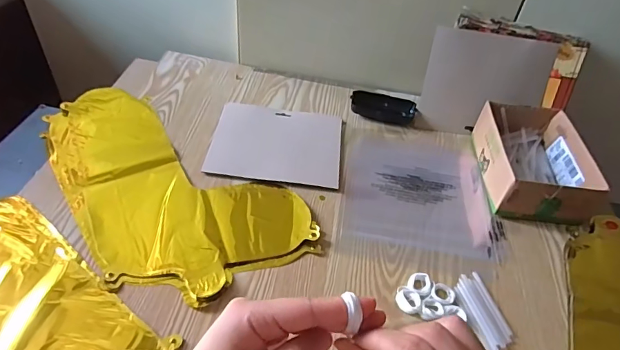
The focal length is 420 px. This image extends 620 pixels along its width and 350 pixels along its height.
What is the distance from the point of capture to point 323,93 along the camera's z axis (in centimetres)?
77.5

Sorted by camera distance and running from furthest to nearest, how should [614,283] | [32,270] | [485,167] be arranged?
[485,167] → [614,283] → [32,270]

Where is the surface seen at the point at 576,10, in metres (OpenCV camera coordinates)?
(0.423, -0.261, 0.671)

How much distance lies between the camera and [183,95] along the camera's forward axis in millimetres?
729

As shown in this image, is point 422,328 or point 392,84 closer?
point 422,328

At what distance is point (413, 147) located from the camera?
0.695 m

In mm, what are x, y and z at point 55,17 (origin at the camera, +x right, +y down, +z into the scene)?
(-549, -339, 912)

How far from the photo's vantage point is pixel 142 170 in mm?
591

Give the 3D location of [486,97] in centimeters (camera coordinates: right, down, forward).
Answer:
(28.9, -12.6, 69.4)

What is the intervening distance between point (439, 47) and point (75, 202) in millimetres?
581

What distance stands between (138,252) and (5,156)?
0.288m

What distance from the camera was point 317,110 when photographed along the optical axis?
0.736m

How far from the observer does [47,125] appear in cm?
65.7

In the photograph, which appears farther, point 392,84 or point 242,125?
point 392,84

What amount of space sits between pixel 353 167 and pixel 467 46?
0.268 metres

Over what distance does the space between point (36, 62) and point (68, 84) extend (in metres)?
0.170

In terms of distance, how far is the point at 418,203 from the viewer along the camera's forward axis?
1.958ft

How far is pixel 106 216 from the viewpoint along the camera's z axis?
0.526 metres

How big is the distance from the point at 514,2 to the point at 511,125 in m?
0.196

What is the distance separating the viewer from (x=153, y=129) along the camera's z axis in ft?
2.140

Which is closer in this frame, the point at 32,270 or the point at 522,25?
the point at 32,270

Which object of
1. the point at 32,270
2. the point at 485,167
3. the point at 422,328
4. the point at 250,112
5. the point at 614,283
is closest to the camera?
the point at 422,328

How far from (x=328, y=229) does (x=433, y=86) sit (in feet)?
1.062
